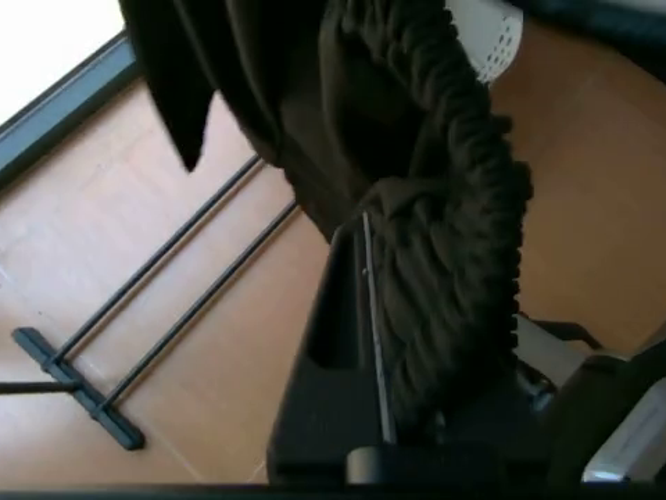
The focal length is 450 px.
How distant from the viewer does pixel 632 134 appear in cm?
129.3

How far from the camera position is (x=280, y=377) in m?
1.07

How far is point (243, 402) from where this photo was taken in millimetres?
1053

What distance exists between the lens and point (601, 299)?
1.15m

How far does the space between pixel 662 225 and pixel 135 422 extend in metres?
1.44

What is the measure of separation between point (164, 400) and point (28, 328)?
0.38 meters

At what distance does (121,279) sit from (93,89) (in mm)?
536

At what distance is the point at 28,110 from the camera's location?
1.24 metres

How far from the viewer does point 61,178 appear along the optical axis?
3.993 feet

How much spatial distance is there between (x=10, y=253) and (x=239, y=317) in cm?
60.8

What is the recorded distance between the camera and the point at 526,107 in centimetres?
131.3

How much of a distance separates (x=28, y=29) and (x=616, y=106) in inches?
64.61

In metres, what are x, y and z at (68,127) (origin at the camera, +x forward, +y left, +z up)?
(1.238, 0.713, 0.332)

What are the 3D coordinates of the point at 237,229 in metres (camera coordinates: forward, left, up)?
(1.179, 0.245, 0.052)

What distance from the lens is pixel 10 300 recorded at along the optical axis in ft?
3.70

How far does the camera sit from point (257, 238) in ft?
3.84

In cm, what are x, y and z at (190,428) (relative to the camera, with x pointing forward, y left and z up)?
(103.6, 32.3, -40.5)

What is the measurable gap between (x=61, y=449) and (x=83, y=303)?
33.1cm
